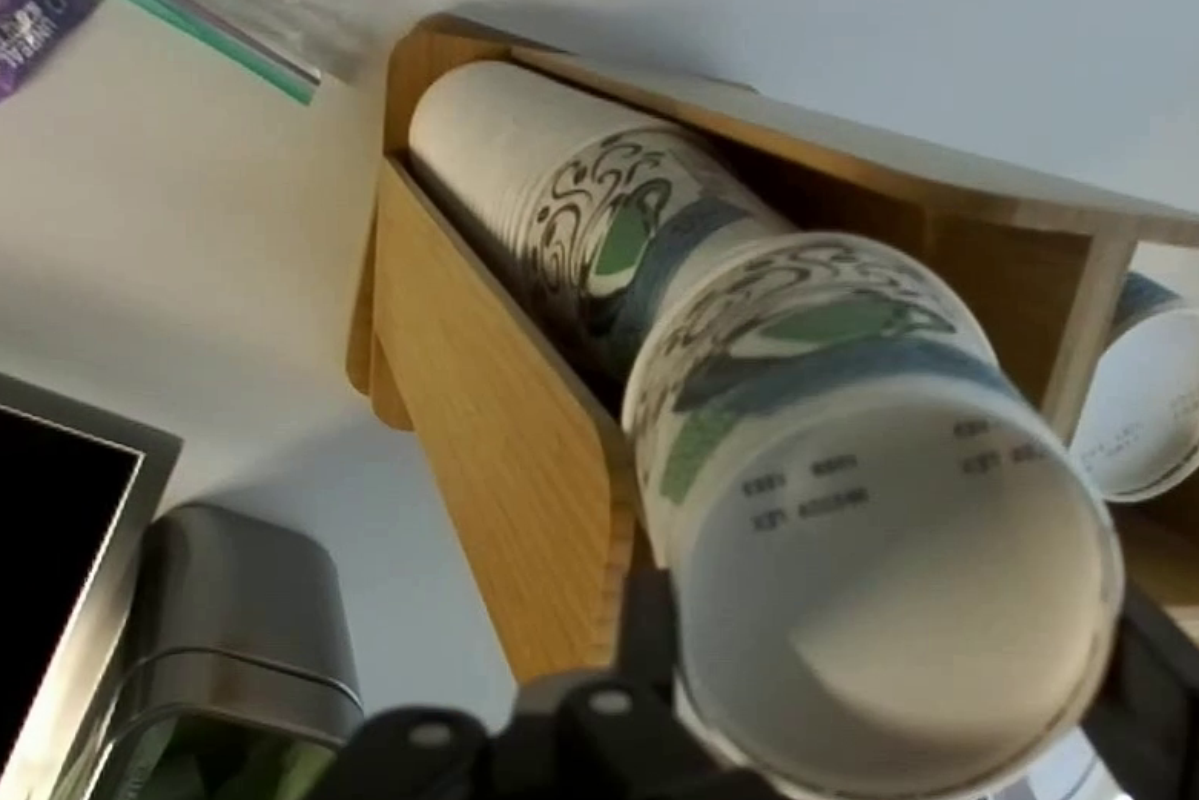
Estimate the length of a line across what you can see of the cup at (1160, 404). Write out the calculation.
Actual span ≈ 6.5 cm
Edges: (1128, 500), (1194, 305)
Apparent span = √((1194 - 1128)² + (500 - 305)²) = 206 px
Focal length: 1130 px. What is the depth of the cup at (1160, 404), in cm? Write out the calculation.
Distance = focal length × actual span / apparent span = 1130 × 6.5 / 206 = 35.7 cm
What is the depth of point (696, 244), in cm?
29.8
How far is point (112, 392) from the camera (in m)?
0.645
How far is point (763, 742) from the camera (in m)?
0.153
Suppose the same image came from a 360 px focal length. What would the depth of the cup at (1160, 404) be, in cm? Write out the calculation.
Distance = focal length × actual span / apparent span = 360 × 6.5 / 206 = 11.4 cm
